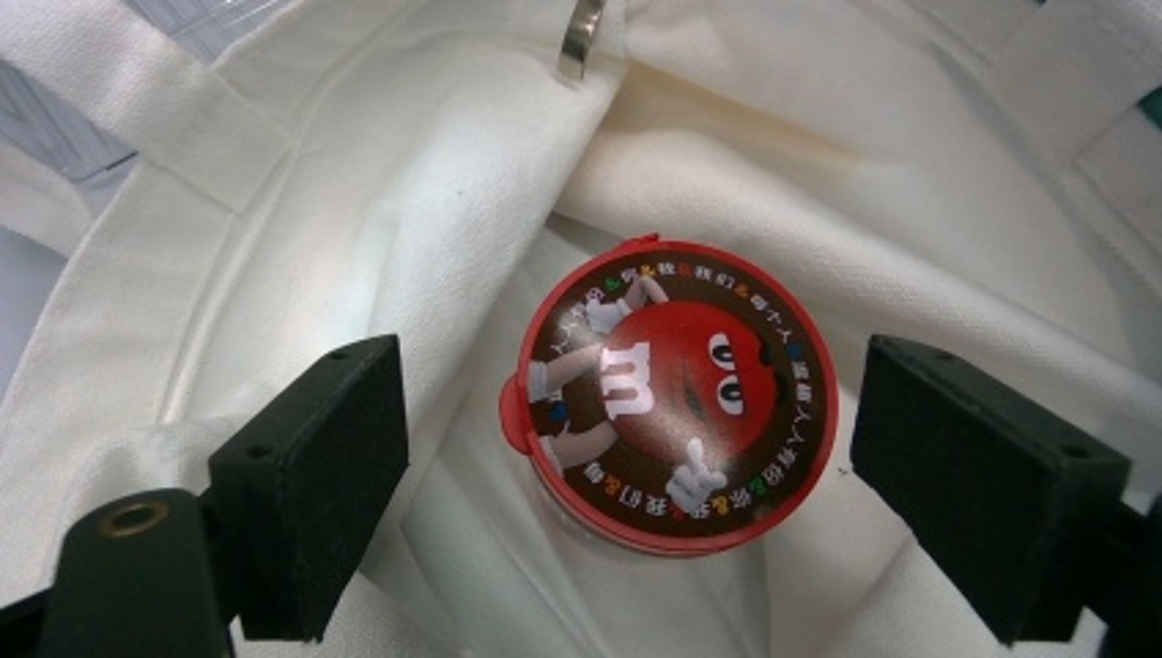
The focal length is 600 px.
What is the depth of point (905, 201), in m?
0.17
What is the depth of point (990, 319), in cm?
13.0
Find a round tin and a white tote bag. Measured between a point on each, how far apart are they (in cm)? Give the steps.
Round tin: at (667, 398), depth ≈ 11.3 cm
White tote bag: at (905, 146), depth ≈ 16.8 cm
Offset across the image ≈ 10.0 cm
Depth offset = 16.8 − 11.3 = 5.5 cm
Total distance = √(offset across the image² + depth offset²) = √(10.0² + 5.5²) = 11.4 cm
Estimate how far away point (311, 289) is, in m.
0.17
